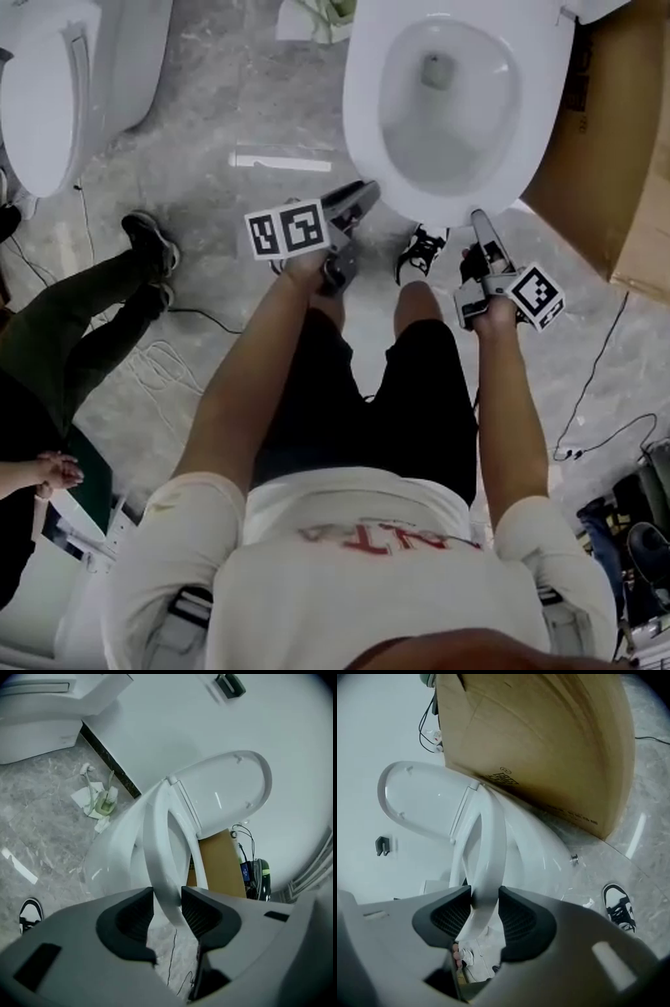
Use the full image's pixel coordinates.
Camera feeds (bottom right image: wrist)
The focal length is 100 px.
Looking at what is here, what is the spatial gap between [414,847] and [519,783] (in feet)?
3.286

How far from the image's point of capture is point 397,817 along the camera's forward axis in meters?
0.352

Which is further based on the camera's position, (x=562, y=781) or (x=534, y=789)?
(x=534, y=789)

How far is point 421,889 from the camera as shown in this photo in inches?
27.66

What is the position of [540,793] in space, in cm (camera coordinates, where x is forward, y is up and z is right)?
(31.4, 15.9, 13.1)

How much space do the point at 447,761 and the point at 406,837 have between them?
757 mm

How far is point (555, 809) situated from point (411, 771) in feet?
2.324

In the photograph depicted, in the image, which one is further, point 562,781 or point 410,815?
point 410,815

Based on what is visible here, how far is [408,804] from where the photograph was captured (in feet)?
1.162

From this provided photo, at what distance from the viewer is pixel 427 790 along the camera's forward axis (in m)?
0.359

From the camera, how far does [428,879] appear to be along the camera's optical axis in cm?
95.4

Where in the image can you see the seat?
(492, 842)

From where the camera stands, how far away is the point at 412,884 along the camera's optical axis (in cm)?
87.7

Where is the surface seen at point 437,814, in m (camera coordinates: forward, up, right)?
(0.441, 0.143, -0.349)

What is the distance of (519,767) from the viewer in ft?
0.628

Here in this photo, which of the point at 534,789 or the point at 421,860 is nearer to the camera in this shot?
the point at 534,789

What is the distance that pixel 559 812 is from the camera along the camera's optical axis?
43.0cm

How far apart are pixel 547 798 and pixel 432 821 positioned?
566 millimetres
